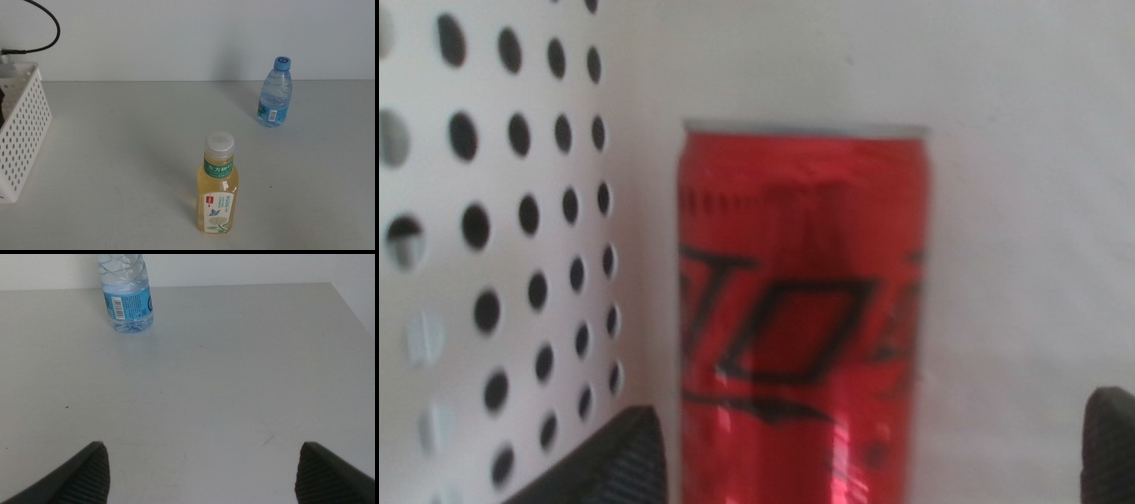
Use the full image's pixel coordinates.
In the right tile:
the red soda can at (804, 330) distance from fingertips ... 4 centimeters
